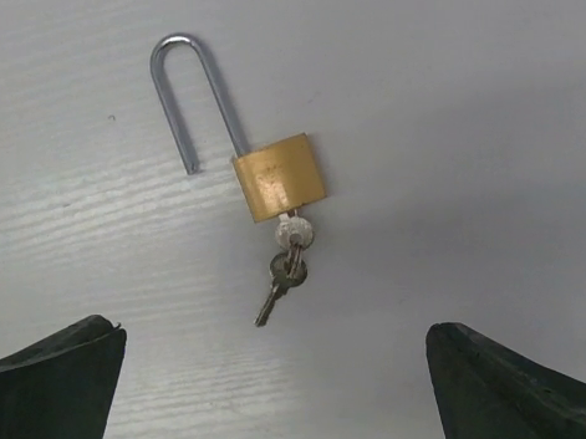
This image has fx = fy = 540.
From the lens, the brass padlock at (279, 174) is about 21.0cm away.
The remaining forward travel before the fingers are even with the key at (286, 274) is 6.0cm.
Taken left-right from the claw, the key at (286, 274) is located 0.5cm to the right.
